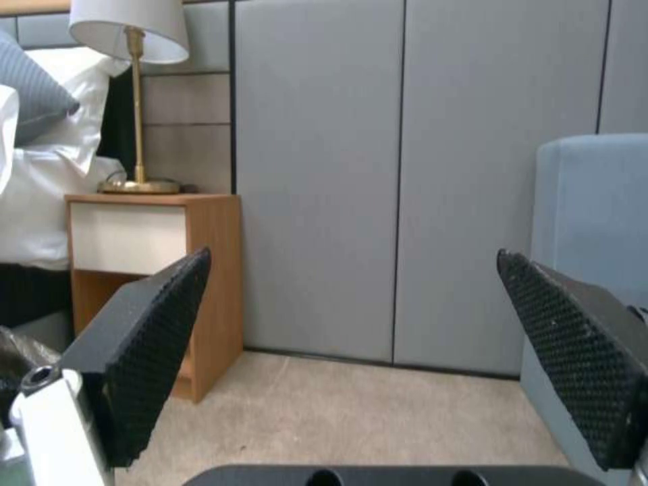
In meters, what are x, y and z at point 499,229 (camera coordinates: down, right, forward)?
(-0.027, 0.529, 0.988)

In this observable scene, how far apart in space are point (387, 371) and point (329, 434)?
0.346 m

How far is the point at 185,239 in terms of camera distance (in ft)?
2.787

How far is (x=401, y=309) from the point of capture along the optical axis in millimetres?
1085

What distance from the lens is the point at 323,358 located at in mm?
1158

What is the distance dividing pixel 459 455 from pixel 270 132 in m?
0.876

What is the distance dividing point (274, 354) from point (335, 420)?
1.265 feet

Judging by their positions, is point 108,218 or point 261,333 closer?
point 108,218

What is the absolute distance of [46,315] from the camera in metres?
0.867

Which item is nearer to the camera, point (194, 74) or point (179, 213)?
point (179, 213)

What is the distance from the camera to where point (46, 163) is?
853 mm

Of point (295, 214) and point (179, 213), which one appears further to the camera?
point (295, 214)

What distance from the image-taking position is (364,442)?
0.781 meters

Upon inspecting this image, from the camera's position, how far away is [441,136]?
0.987 metres

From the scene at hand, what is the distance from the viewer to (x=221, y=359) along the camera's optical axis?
3.402ft

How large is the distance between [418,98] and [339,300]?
0.546 metres

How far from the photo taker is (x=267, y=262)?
3.784 feet

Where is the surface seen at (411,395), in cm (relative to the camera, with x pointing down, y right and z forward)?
(34.3, 25.9, 97.3)

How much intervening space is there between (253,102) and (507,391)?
3.483ft

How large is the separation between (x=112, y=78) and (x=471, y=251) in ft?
4.082

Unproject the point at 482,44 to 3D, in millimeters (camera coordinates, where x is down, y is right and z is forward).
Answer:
(-423, 453, 930)
